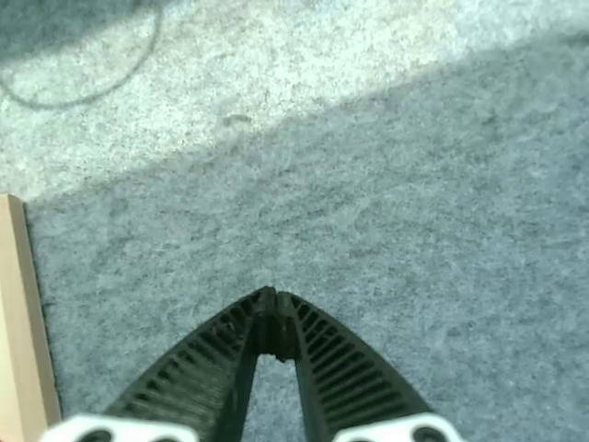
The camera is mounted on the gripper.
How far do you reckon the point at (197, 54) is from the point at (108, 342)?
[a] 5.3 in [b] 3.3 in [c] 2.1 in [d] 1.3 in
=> a
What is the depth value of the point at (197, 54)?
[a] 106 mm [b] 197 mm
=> b
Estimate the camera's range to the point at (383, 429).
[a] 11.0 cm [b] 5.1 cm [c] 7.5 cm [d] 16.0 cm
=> c
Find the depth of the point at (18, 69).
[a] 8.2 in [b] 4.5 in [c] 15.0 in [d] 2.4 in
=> a
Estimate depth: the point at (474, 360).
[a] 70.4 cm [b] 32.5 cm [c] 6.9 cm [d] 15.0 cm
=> d
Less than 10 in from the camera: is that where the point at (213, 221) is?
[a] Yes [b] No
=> a
